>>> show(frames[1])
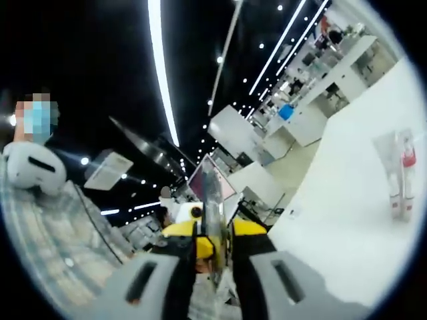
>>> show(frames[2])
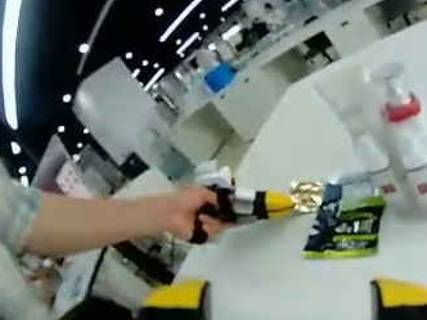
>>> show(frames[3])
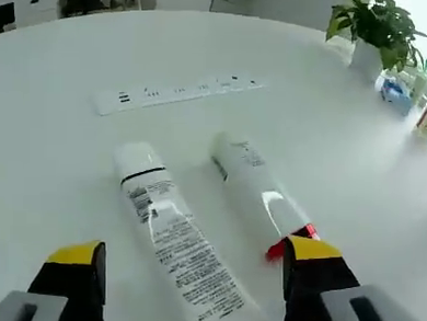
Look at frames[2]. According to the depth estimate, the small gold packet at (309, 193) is 1.4 ft from the camera.
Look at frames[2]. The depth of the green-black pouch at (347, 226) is 1.0 ft.
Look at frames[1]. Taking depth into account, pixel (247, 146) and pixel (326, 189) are 14.0 ft apart.
